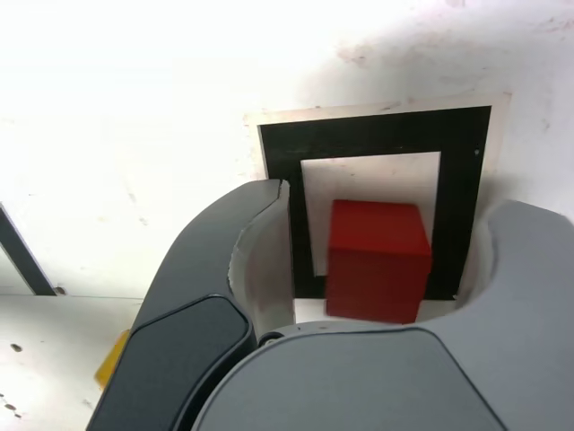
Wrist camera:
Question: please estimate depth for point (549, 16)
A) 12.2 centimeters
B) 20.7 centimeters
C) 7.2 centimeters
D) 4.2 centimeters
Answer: A)

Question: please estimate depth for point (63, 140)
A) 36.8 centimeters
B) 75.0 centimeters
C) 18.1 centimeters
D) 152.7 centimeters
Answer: C)

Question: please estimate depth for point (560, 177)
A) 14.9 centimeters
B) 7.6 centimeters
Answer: A)

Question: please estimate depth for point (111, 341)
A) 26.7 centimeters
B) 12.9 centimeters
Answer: A)

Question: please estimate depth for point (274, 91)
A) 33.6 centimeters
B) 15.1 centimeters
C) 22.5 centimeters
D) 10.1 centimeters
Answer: B)

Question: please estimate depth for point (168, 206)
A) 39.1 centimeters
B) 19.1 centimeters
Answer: B)

